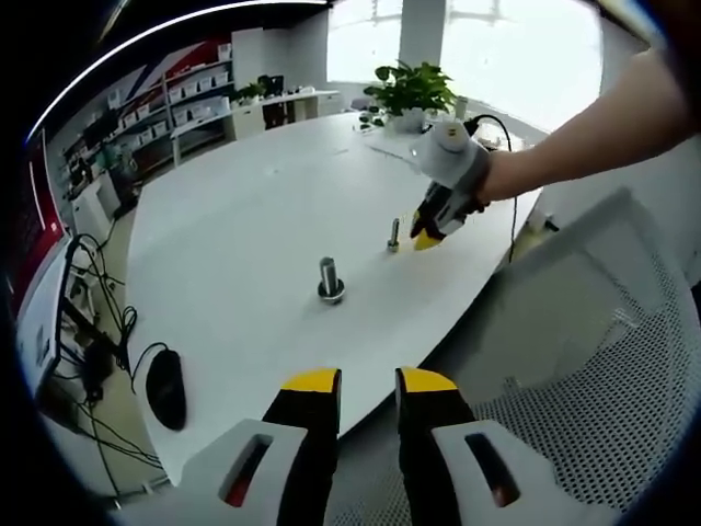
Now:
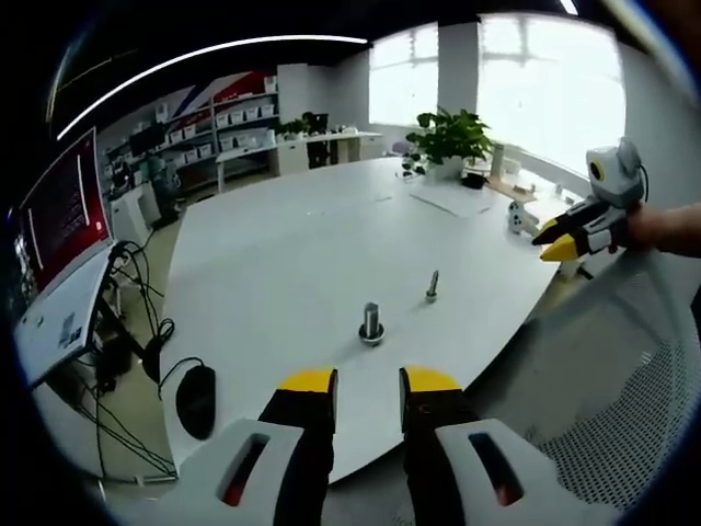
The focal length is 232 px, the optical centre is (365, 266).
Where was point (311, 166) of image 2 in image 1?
[267, 128]
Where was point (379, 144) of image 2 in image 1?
[337, 101]
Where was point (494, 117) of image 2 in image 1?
[457, 72]
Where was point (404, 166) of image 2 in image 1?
[362, 119]
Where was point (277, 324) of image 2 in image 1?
[234, 292]
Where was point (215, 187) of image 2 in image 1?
[171, 164]
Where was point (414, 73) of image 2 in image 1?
[375, 31]
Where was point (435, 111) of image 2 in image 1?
[395, 65]
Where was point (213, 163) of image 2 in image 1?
[167, 140]
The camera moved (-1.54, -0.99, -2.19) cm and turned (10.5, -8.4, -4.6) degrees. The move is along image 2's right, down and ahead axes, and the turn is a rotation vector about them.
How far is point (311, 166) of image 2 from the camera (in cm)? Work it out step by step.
In image 1: (267, 128)
Lens distortion: too large to triangulate
Estimated depth ~ 358.3 cm
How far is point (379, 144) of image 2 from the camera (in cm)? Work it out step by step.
In image 1: (337, 101)
Lens distortion: too large to triangulate
Estimated depth ~ 325.9 cm
